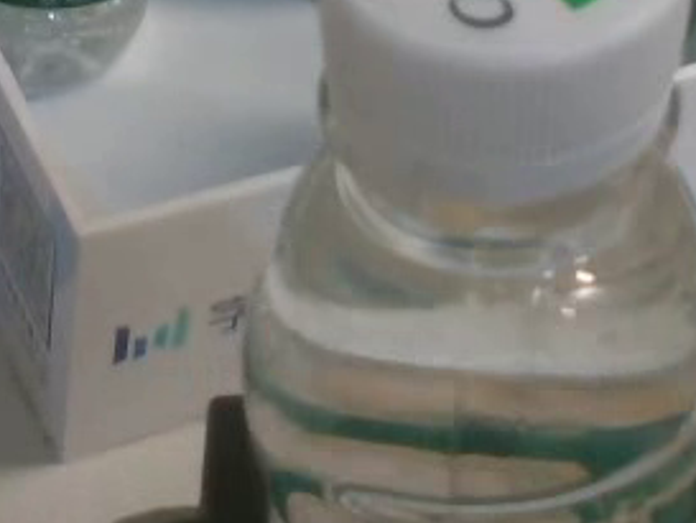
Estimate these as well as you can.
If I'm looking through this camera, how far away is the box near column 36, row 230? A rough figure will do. approximately 32 centimeters
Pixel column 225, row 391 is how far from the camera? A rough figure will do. approximately 36 centimeters
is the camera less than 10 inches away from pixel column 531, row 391 yep
